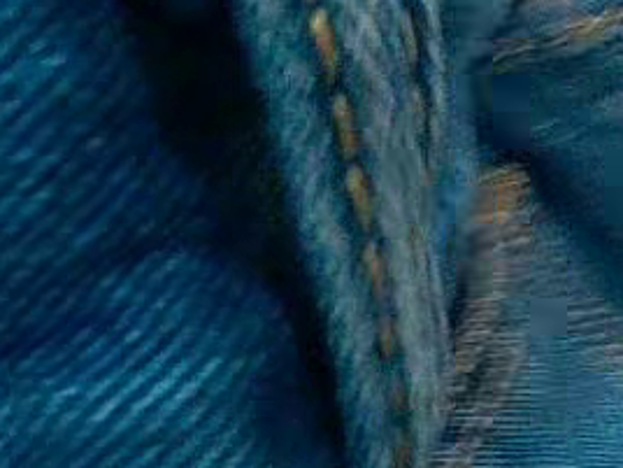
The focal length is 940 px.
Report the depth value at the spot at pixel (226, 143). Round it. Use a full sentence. The spot at pixel (226, 143) lies at roughly 0.06m from the camera.
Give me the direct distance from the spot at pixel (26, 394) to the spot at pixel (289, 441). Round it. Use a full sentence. The estimated distance from the spot at pixel (289, 441) to the spot at pixel (26, 394) is 0.02m.
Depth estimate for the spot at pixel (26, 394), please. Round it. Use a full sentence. In camera coordinates, the spot at pixel (26, 394) has a depth of 0.06m.
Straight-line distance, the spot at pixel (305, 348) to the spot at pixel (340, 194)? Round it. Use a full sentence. As the crow flies, the spot at pixel (305, 348) to the spot at pixel (340, 194) is 0.01m.
